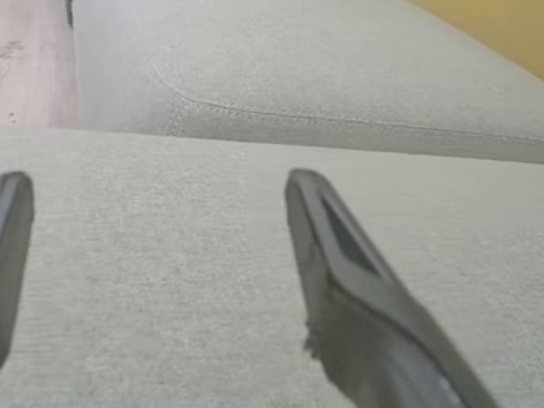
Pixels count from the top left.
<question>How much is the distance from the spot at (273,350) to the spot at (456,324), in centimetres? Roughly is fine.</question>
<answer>Roughly 9 cm.</answer>
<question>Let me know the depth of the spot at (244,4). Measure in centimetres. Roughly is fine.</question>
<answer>Roughly 81 cm.</answer>
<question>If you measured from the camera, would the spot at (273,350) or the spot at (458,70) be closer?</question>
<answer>The spot at (273,350).</answer>
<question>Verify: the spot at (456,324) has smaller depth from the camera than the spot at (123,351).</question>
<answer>No.</answer>
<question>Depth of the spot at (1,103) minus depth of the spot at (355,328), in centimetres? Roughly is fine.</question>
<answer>Roughly 112 cm.</answer>
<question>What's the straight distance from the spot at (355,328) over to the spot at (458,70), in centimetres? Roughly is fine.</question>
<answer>Roughly 74 cm.</answer>
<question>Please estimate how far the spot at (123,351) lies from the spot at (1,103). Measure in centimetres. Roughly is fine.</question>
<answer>Roughly 111 cm.</answer>
